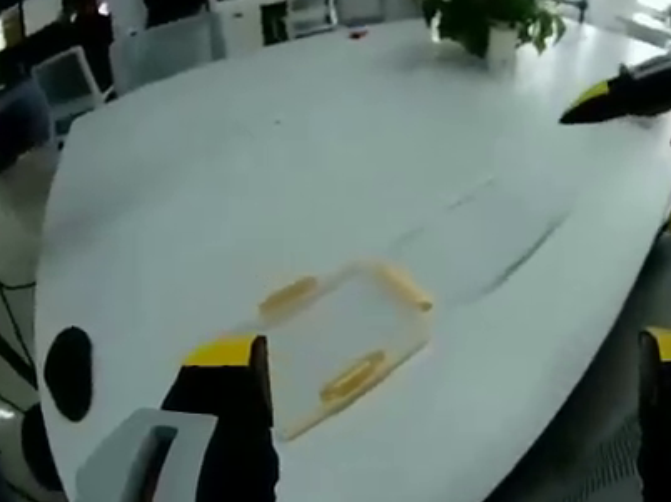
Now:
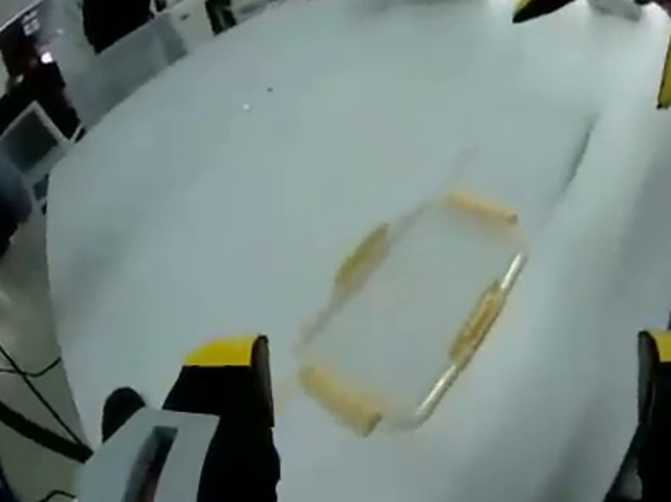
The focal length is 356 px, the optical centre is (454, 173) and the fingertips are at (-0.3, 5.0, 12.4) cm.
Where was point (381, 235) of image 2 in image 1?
[310, 284]
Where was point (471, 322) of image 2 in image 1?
[342, 379]
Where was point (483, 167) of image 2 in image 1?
[423, 250]
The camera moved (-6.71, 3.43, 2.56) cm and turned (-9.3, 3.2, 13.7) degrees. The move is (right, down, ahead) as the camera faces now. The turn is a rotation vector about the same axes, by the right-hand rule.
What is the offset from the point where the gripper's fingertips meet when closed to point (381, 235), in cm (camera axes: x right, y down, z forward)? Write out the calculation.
In image 1: (310, 284)
Lens distortion: too large to triangulate
Depth by eye ≈ 26.9 cm
Right of the camera ≈ -5.7 cm
Down from the camera ≈ 4.9 cm
From the fingertips = (right, down, depth) − fingertips = (-5.7, 4.9, 26.9) − (-0.3, 5.0, 12.4) = (-5.4, -0.1, 14.5) cm
Would closing now pinch that exact spot? no
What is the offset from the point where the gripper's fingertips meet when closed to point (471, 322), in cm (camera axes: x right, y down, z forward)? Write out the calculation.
In image 1: (342, 379)
Lens distortion: too large to triangulate
Depth by eye ≈ 20.1 cm
Right of the camera ≈ 1.0 cm
Down from the camera ≈ 9.0 cm
From the fingertips = (right, down, depth) − fingertips = (1.0, 9.0, 20.1) − (-0.3, 5.0, 12.4) = (1.3, 4.0, 7.7) cm
Would closing now pinch that exact spot? no
